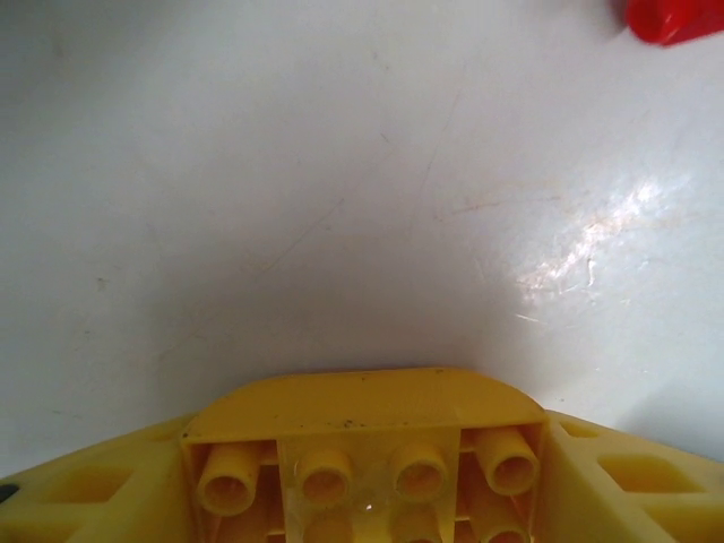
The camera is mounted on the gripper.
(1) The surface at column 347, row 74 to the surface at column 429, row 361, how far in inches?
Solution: 2.4 inches
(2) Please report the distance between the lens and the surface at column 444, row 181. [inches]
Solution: 3.4 inches
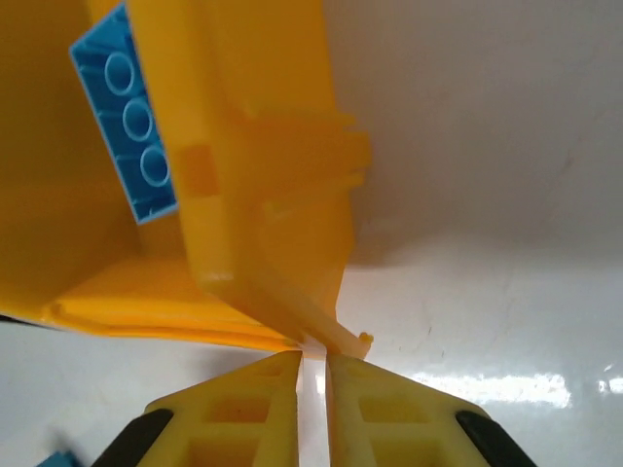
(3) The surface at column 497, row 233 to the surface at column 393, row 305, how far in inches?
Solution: 1.6 inches
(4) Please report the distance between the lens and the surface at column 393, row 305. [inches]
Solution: 5.0 inches
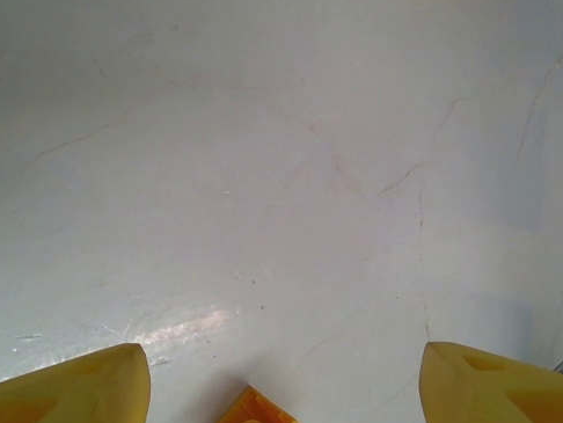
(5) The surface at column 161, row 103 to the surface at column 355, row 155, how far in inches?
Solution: 4.1 inches
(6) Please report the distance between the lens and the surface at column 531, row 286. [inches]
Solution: 15.6 inches
